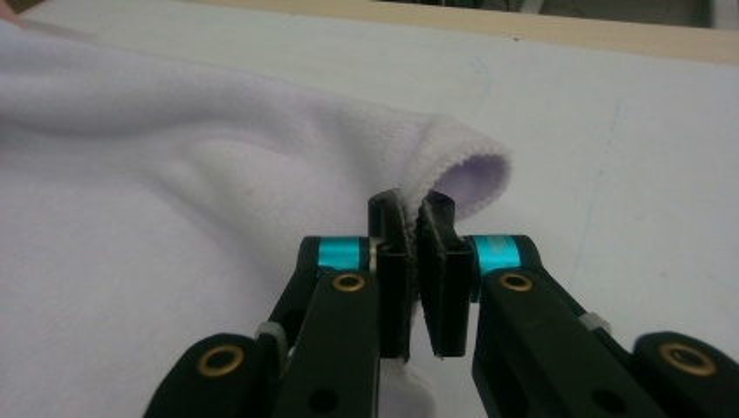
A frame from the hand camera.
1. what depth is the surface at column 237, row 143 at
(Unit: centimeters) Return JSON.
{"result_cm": 19.4}
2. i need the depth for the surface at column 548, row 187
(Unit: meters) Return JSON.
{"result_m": 0.178}
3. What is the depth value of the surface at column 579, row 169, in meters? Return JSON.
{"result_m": 0.181}
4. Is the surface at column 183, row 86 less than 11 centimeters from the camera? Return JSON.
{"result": false}
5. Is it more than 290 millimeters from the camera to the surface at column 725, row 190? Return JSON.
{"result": false}
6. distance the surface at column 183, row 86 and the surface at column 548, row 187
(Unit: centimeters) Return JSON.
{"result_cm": 18.9}
